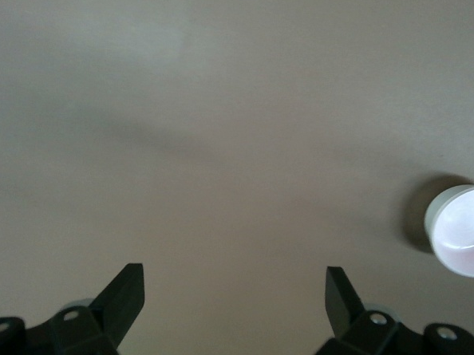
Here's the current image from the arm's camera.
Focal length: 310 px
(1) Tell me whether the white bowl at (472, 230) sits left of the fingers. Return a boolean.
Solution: false
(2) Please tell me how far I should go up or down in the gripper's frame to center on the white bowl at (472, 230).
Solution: down by 45 millimeters
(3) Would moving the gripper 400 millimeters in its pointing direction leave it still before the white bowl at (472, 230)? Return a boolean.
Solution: false
